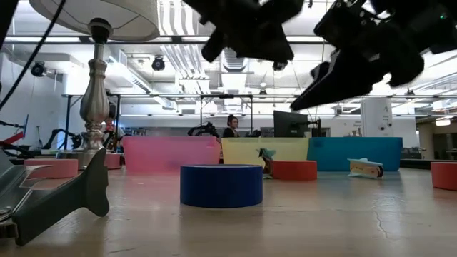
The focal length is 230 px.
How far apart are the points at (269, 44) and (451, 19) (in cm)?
21.1
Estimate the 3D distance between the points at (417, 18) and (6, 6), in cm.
59.0
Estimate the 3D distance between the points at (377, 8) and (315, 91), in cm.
14.1
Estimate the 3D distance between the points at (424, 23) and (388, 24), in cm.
10.9
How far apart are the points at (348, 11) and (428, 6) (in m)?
0.10
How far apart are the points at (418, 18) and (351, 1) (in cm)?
8.7
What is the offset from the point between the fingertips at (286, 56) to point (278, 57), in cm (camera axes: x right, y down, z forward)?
-1.3, 0.2, -0.1
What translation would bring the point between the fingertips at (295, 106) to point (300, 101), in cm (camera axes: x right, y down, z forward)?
0.1, -0.4, -2.0
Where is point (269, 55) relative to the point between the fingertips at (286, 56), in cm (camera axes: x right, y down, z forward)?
-2.9, 0.2, -0.9
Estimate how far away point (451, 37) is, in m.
0.28
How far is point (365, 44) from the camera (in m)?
0.27
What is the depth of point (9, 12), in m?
0.38
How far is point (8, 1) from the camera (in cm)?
37.4
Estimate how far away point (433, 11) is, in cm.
27.2
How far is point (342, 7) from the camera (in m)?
0.27
